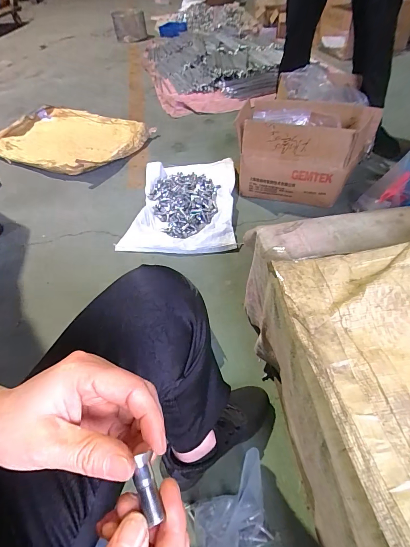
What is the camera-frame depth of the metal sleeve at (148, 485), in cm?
17.0
